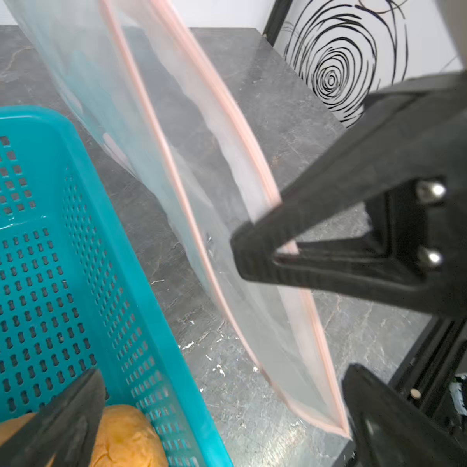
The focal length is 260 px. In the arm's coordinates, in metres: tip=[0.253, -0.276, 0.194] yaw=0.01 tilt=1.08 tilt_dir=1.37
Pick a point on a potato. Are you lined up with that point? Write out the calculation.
Potato: pixel (128, 436)
Going straight down, the gripper lands at: (172, 396)
Gap right in the picture ≈ -0.019 m
Gap up in the picture ≈ -0.021 m
Picture right, in the arm's axes = (cos(yaw), sin(yaw)) = (cos(0.01), sin(0.01)) = (1.000, 0.010)
Picture up, in the arm's axes = (-sin(yaw), cos(yaw)) = (-0.010, 1.000)
Move = gap right × picture right + gap up × picture up = -0.019 × (1.000, 0.010) + (-0.021) × (-0.010, 1.000) = (-0.019, -0.021) m
Target = tip + move = (0.253, -0.276) + (-0.019, -0.021) = (0.234, -0.297) m
Distance to move = √((-0.019)² + (-0.021)²) = 0.028 m
Lined up (within 0.02 m)? 0.028 ≥ 0.02, so no
